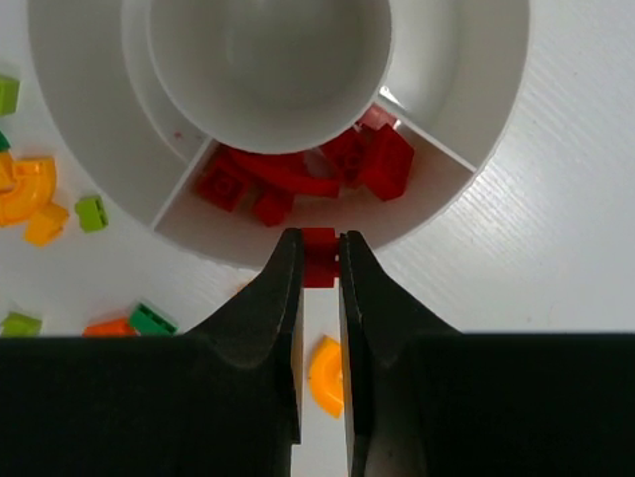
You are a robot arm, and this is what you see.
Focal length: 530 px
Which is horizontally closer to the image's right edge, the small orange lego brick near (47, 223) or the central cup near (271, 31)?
The central cup
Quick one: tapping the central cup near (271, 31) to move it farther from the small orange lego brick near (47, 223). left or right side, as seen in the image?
Left
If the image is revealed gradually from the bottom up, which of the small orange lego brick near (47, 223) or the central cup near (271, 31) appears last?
The central cup
